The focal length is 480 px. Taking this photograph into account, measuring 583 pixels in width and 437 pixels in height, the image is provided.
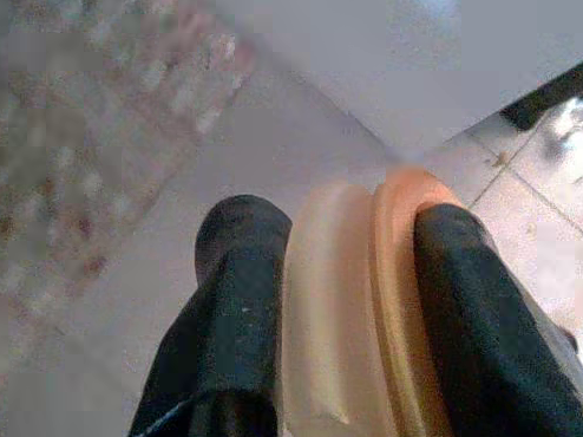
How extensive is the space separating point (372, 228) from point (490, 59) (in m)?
0.252

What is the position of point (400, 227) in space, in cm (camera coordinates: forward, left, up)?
(8.4, -1.9, -0.2)

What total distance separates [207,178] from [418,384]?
0.621 meters

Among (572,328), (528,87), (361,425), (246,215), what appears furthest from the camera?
(572,328)

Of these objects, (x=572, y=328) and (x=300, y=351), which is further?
(x=572, y=328)

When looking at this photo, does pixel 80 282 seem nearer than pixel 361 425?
No

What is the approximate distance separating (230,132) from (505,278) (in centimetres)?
62.1

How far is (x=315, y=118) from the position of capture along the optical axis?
2.156ft

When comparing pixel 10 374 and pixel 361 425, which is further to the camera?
pixel 10 374

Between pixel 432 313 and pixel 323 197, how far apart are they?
0.113ft

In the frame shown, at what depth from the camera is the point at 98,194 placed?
67.2 centimetres

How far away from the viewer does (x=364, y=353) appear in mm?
67

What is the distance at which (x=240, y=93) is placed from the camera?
2.171ft

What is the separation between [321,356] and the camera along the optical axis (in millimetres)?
67

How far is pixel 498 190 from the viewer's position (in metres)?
0.648

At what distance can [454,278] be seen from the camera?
2.62 inches

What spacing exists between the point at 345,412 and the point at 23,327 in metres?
0.730

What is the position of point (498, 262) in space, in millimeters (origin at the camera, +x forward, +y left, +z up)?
(70, -31, -7)

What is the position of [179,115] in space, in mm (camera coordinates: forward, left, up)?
(665, 153, 143)

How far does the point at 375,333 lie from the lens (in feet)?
0.230

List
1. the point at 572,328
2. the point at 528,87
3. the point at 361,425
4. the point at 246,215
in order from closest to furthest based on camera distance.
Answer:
1. the point at 361,425
2. the point at 246,215
3. the point at 528,87
4. the point at 572,328

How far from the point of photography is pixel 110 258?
673 mm
